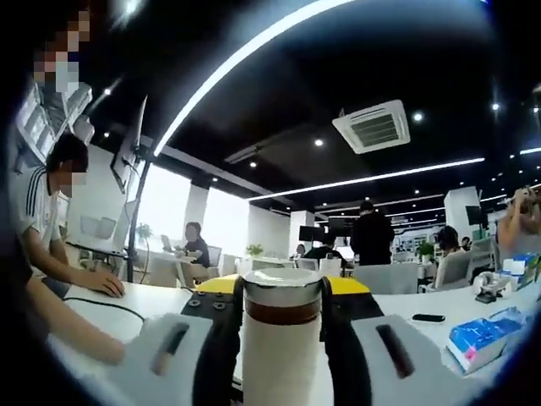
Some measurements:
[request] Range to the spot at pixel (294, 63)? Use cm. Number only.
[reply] 168
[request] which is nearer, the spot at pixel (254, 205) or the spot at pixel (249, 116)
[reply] spot at pixel (249, 116)
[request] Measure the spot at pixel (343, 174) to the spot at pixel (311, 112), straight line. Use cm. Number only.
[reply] 208
